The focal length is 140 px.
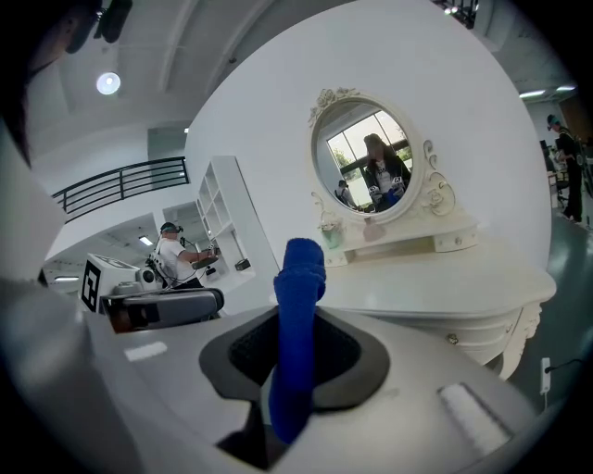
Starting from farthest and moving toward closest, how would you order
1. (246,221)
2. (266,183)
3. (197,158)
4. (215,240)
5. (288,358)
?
(197,158), (215,240), (246,221), (266,183), (288,358)

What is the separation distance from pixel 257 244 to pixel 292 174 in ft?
2.25

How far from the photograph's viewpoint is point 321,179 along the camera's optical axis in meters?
0.73

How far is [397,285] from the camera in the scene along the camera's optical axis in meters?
0.37

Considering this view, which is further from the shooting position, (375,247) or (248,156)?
(248,156)

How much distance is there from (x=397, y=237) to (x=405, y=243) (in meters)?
0.11

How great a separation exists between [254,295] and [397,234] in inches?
43.95

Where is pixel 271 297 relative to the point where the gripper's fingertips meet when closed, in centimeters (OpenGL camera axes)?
(-11.2, -24.5, -54.2)

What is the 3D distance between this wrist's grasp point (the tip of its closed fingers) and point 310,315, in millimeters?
31

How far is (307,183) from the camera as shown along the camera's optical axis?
2.747 ft

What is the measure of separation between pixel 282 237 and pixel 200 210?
145.7 cm

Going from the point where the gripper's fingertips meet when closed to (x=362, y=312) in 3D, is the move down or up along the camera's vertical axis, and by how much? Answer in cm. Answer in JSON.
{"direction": "down", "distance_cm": 15.7}

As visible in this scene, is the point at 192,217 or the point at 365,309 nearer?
the point at 365,309

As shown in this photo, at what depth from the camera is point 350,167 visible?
2.079 ft

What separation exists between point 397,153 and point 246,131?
1.16 metres

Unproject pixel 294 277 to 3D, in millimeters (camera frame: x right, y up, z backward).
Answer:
(-1, -26, -89)

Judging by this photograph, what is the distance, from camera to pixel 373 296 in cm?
38.0

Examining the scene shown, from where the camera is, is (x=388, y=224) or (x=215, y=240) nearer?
(x=388, y=224)

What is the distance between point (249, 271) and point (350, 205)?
3.705 ft

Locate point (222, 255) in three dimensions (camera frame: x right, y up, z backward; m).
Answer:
(-0.916, -0.228, -1.625)

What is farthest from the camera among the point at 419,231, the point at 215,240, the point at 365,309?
the point at 215,240

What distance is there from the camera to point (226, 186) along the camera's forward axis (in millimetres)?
1133

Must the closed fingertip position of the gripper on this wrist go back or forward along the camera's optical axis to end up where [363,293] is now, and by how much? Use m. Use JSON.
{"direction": "forward", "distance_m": 0.310}

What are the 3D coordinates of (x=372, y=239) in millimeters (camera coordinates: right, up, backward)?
(335, -11, -570)

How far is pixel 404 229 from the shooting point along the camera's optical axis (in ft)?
1.76

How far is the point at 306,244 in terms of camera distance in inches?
4.17

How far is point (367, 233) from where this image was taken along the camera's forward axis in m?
0.58
